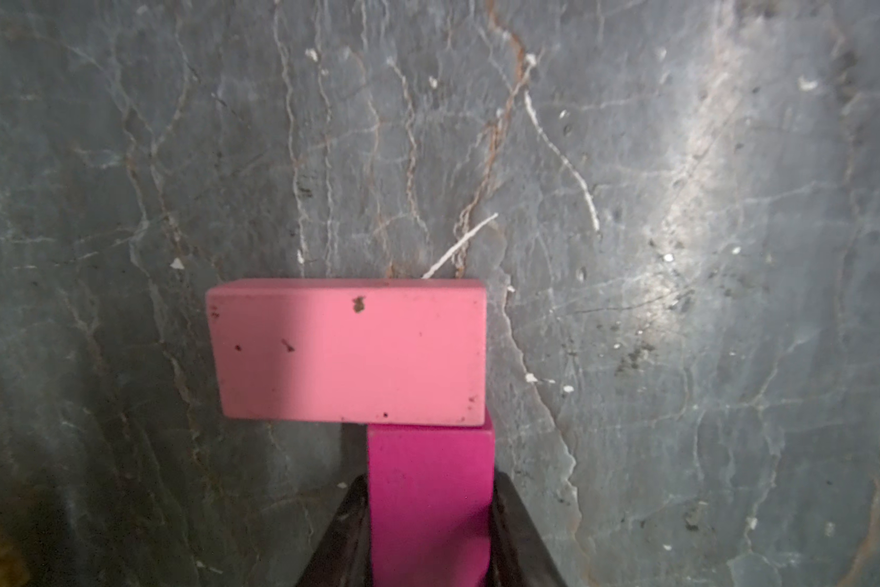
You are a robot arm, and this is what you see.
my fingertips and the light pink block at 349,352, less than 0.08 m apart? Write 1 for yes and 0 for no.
1
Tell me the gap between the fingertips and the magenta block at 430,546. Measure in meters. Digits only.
0.021
